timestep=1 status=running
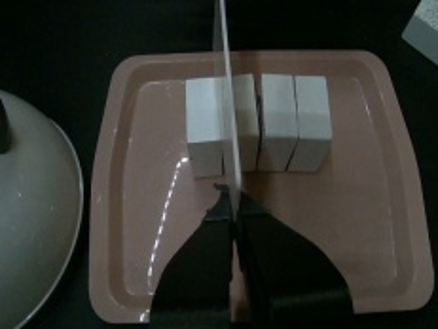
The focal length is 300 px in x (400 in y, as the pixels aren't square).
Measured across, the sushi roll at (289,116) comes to 2.0cm.
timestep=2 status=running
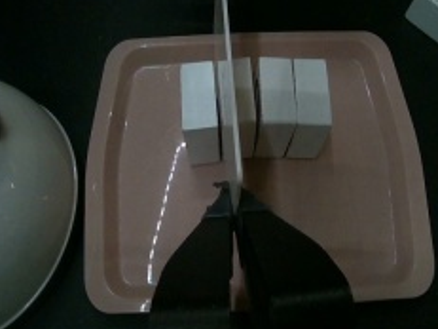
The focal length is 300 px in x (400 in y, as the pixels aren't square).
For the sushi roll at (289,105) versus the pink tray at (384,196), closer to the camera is the sushi roll.
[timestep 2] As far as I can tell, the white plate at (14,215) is 15.5cm from the camera.
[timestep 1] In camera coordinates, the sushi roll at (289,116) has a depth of 17.7cm.
